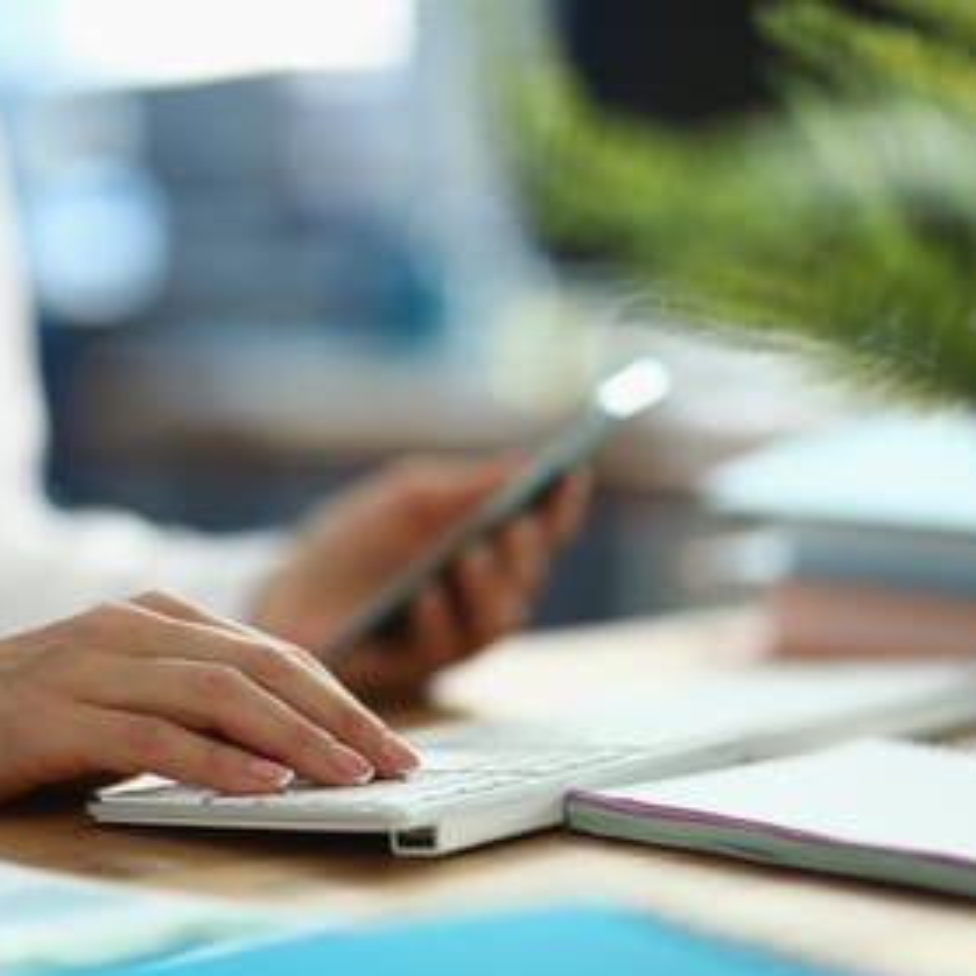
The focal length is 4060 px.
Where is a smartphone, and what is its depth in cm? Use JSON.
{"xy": [508, 498], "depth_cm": 138.8}
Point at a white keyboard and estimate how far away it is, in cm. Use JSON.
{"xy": [585, 753], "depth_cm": 120.9}
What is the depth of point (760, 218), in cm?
110.9
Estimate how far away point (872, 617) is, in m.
1.528
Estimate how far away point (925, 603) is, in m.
1.519
